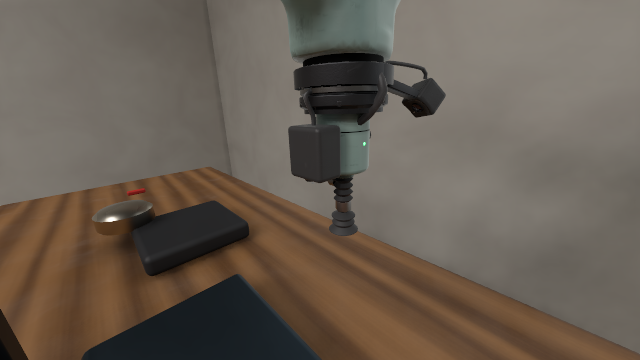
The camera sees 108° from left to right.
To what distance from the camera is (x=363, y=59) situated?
0.142 metres

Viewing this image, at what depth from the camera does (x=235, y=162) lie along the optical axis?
235.7cm

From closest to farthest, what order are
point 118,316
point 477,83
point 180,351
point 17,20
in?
point 180,351, point 118,316, point 477,83, point 17,20

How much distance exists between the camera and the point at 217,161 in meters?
2.356

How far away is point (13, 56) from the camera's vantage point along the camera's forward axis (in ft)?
4.608

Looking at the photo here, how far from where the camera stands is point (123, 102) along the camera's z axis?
178.3cm

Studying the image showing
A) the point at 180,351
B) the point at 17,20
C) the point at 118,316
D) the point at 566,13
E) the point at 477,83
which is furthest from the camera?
the point at 17,20

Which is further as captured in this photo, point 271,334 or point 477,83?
point 477,83

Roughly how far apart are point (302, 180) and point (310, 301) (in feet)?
4.568

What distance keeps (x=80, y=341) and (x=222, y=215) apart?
0.191 metres

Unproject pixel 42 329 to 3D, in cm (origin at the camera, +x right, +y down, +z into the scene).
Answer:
(-25.1, 13.5, 21.4)

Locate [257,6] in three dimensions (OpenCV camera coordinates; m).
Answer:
(-0.407, -1.129, 1.539)

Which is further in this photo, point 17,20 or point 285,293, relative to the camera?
point 17,20

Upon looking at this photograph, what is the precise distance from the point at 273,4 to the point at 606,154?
1.641 metres

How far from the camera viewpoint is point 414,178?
1.027 m

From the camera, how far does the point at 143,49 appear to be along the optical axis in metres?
1.802

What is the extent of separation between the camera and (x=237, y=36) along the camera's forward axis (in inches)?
70.73

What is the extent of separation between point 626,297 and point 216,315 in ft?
3.496

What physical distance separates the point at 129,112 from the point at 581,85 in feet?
8.139

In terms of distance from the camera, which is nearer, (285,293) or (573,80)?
(285,293)

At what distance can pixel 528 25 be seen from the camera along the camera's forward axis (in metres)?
0.673

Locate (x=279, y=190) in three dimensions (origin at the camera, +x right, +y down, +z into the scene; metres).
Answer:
(-0.320, 0.083, 1.868)

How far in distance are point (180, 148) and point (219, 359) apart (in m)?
2.312
